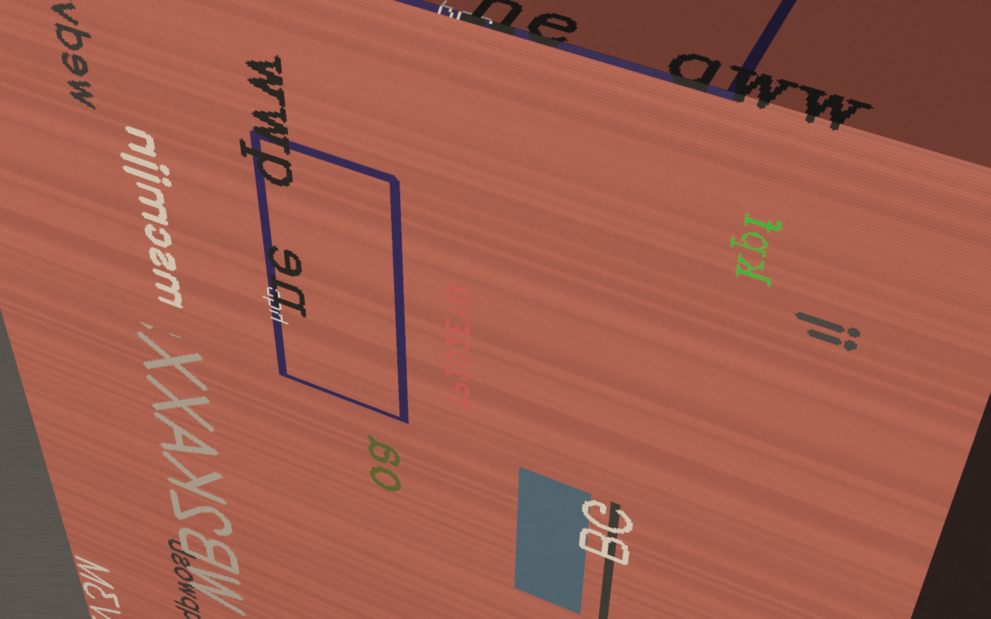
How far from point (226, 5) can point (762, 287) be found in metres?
0.10

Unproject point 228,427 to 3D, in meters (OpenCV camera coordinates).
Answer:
(-0.056, 0.025, 0.337)

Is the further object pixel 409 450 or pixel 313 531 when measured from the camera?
pixel 313 531

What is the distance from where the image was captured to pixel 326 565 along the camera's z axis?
35.7 centimetres

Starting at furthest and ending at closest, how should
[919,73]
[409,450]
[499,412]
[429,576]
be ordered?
[429,576], [409,450], [499,412], [919,73]

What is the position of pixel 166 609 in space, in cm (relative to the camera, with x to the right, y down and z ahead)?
(-8.3, 7.6, 40.7)

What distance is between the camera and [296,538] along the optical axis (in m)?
0.35

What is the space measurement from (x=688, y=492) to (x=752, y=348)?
41mm

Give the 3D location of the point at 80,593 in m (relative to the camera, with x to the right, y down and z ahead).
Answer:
(-0.130, 0.089, 0.506)

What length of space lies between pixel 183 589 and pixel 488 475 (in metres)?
0.12

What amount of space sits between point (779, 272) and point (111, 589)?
236 millimetres

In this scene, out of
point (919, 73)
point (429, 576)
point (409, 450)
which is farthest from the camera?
point (429, 576)

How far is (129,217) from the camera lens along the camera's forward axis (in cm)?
30.4

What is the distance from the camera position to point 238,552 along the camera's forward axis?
37.1 cm

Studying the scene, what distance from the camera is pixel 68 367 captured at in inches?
13.78

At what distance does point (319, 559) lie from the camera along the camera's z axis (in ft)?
1.17

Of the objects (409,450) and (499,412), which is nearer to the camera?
(499,412)

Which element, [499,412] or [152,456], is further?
[152,456]

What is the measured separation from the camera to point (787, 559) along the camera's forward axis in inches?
11.18

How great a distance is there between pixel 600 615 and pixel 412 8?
13.9cm

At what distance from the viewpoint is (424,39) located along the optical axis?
0.790ft

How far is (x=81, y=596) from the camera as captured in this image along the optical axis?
19.87 inches

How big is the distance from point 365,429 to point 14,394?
28.5 centimetres
